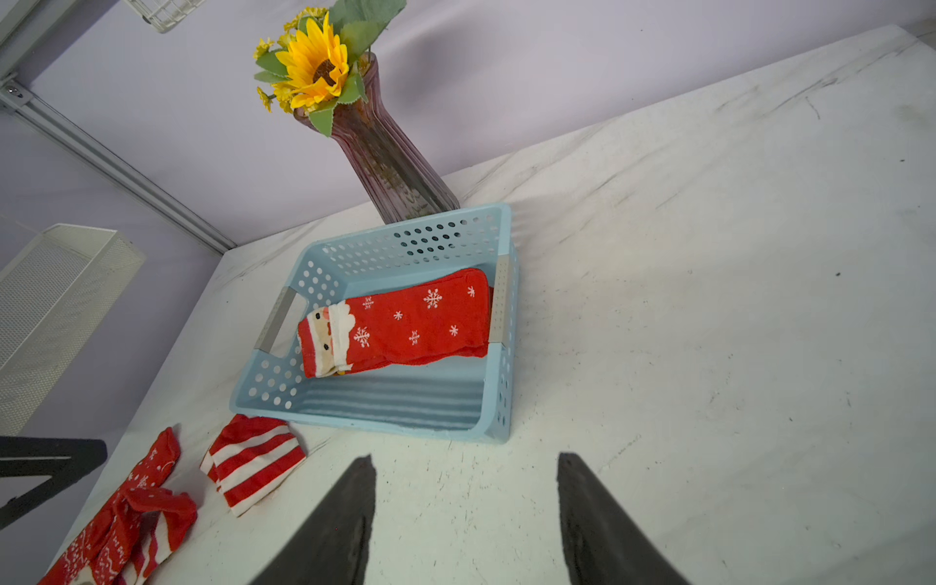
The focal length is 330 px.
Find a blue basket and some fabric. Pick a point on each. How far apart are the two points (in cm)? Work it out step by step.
Blue basket: pixel (446, 399), depth ~ 33.5 cm
Fabric: pixel (255, 454), depth ~ 36.1 cm
Offset across the image ~ 22.2 cm
Depth offset = 36.1 - 33.5 = 2.6 cm
Total distance = sqrt(offset across the image**2 + depth offset**2) = sqrt(22.2**2 + 2.6**2) = 22.4 cm
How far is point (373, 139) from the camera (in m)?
0.339
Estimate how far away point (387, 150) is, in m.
0.352
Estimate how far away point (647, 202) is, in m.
0.363
